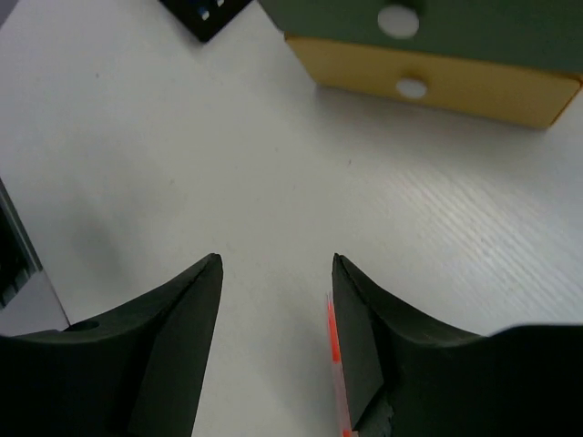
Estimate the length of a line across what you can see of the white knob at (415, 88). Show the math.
Actual size ≈ 2.1 cm
Opposite edges: (396, 88), (427, 88)
Size in the image = 427 − 396 = 31 px
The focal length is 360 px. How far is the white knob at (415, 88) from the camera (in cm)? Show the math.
Distance from the camera = focal length × actual size / size in the image = 360 × 2.1 / 31 = 24.4 cm
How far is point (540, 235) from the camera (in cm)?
24.0
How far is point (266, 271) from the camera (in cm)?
31.6
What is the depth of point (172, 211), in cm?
36.8
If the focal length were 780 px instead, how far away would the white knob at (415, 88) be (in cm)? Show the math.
Distance from the camera = focal length × actual size / size in the image = 780 × 2.1 / 31 = 52.8 cm
